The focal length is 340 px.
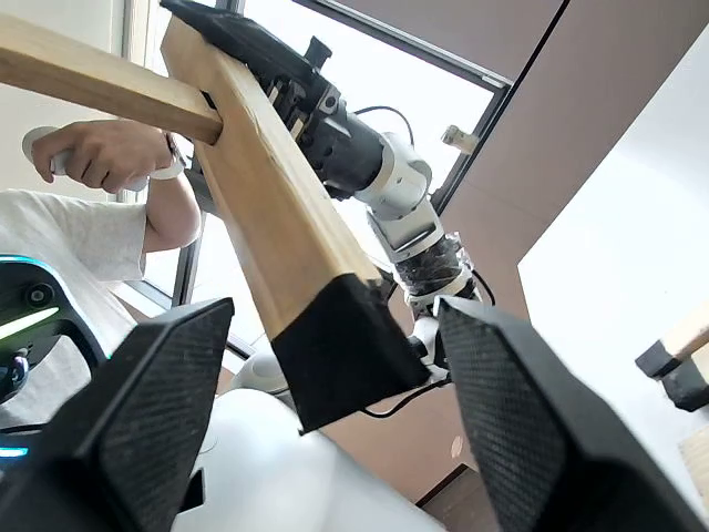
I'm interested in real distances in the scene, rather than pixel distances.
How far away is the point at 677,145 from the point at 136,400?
2.133 ft

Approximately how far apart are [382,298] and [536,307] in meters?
0.58

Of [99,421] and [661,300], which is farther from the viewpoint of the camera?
[661,300]

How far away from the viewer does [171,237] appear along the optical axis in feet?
2.12

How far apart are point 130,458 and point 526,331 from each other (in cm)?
7.8

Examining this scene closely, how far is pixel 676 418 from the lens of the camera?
0.26m

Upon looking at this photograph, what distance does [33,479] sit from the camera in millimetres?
46

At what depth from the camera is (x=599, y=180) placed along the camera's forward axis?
0.62 m

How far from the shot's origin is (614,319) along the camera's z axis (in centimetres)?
38.8

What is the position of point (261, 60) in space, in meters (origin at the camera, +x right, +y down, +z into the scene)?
(-0.049, -0.136, 0.203)

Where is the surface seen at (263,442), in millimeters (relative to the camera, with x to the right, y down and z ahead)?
(-52, 102, 220)

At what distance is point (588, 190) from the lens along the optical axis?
64.9 centimetres

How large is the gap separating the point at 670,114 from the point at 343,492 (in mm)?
686

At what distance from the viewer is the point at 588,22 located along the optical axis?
1.00m

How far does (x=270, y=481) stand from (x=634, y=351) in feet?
1.19

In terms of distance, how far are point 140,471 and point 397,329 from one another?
73mm

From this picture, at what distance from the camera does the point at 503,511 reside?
0.07 metres

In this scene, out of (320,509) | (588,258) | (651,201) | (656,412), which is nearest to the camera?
(320,509)

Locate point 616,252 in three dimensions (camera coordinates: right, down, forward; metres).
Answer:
(0.368, -0.046, 0.453)

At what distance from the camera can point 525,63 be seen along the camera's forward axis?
112.7 cm

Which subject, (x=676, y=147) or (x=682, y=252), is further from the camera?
(x=676, y=147)

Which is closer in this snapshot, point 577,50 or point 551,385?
point 551,385

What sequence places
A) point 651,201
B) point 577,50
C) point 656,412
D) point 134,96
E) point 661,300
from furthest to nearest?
point 577,50
point 651,201
point 661,300
point 656,412
point 134,96
